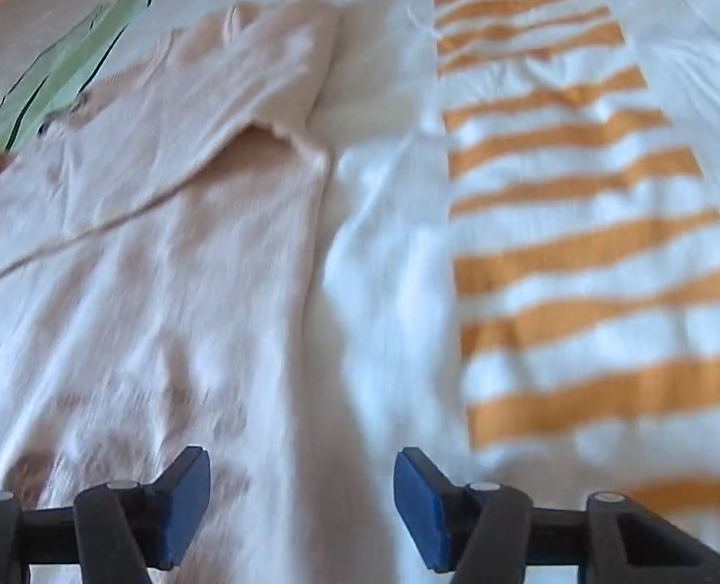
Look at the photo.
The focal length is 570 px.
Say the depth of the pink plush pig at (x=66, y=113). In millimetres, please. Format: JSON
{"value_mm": null}

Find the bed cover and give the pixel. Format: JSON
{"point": [602, 256]}

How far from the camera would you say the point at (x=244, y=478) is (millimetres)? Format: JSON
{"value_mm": 171}

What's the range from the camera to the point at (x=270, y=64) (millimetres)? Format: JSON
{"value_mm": 291}

